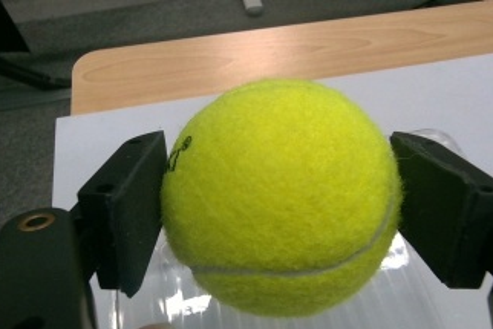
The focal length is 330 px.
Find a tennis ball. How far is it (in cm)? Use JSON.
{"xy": [280, 195], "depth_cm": 7.9}
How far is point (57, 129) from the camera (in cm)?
24.5
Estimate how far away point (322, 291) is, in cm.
8.4
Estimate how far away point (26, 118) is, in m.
1.065
